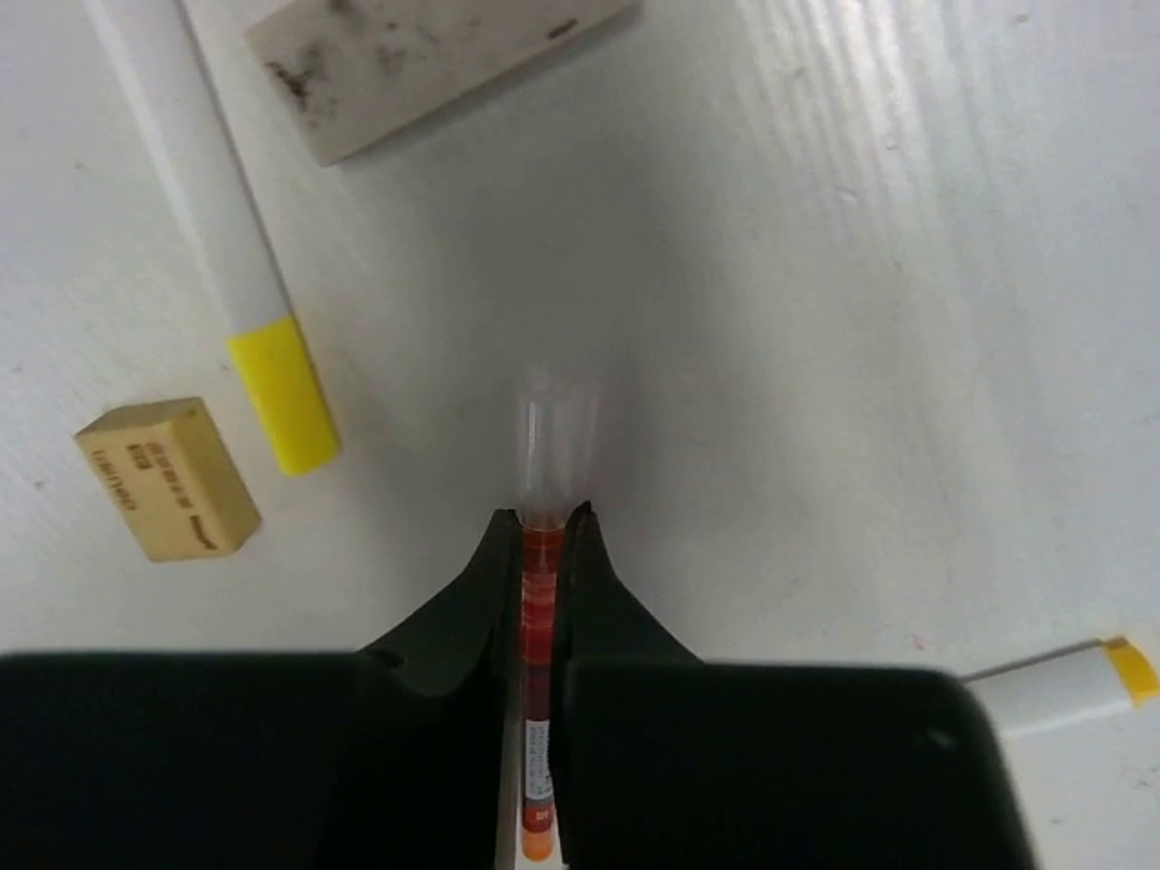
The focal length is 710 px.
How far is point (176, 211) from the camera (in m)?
0.119
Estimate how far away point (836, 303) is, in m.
0.121
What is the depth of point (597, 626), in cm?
8.6
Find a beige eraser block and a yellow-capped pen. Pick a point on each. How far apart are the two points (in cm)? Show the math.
Beige eraser block: at (158, 457), depth: about 14.0 cm
Yellow-capped pen: at (151, 46), depth: about 10.9 cm
Offset across the image: about 6.6 cm
Depth offset = 14.0 - 10.9 = 3.1 cm
Straight-line distance = sqrt(offset across the image^2 + depth offset^2) = sqrt(6.6^2 + 3.1^2) = 7.3 cm
